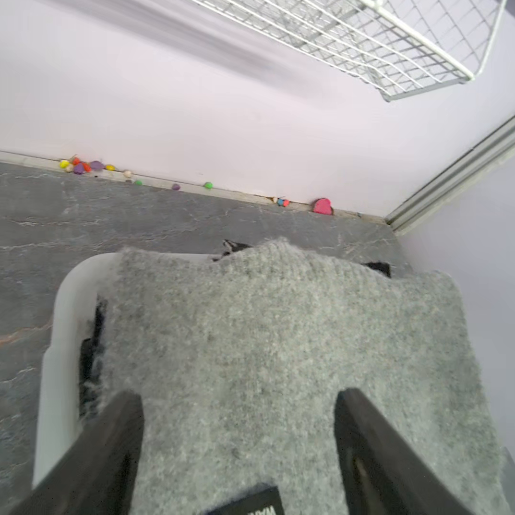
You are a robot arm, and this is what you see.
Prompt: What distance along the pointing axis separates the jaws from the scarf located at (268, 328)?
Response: Approximately 9.7 centimetres.

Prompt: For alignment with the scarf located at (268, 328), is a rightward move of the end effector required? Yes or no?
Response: Yes.

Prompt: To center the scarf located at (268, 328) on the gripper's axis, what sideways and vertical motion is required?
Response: Right by 2.4 centimetres and down by 6.5 centimetres.

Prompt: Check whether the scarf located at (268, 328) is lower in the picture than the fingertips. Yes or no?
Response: No.

